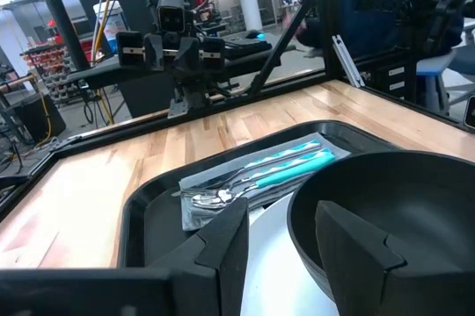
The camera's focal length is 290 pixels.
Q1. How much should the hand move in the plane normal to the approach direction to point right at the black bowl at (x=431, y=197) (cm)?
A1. 13.5cm to the right, 5.4cm down

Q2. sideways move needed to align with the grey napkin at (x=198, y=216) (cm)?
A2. 8.3cm to the left

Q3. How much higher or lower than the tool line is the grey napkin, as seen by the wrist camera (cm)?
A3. 12.9cm down

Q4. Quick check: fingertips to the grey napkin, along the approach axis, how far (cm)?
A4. 20.9cm

